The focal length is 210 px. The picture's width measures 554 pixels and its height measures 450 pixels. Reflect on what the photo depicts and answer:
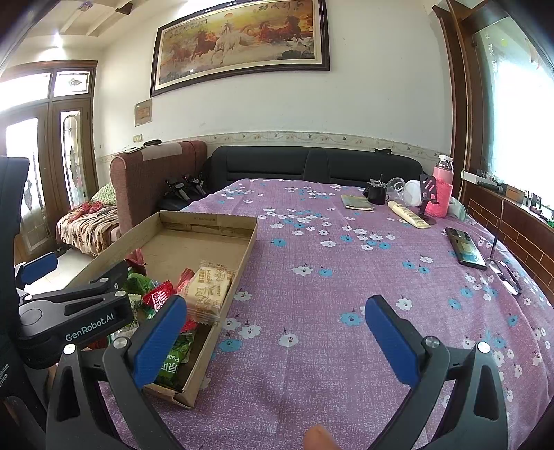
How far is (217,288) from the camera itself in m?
0.195

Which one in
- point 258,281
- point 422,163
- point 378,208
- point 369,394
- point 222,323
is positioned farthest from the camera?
point 422,163

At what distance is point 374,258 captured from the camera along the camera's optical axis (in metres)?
0.325

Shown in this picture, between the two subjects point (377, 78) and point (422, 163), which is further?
point (422, 163)

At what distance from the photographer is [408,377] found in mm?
54

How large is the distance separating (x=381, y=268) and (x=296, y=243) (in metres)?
0.150

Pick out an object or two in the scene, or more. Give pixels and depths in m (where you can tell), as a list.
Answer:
- small book (357,202): 0.575 m
- pink bottle (441,194): 0.468 m
- phone (465,247)
- cream tube (408,215): 0.467 m
- black cup (377,194): 0.584 m

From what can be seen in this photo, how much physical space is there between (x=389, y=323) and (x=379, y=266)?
0.253 m

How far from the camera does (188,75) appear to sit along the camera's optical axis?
158.4 cm

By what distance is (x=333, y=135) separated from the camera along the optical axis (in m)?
1.624

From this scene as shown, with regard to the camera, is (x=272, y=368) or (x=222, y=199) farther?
(x=222, y=199)

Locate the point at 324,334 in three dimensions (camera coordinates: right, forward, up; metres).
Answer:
(0.048, 0.194, -0.101)

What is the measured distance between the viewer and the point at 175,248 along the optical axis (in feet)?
1.077

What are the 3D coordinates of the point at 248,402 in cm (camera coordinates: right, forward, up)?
(-2.2, 12.6, -13.1)

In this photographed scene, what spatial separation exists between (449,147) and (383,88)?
82.6 cm

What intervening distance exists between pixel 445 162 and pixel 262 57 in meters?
1.785

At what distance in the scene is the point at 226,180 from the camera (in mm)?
1687

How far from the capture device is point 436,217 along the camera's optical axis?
0.501 m
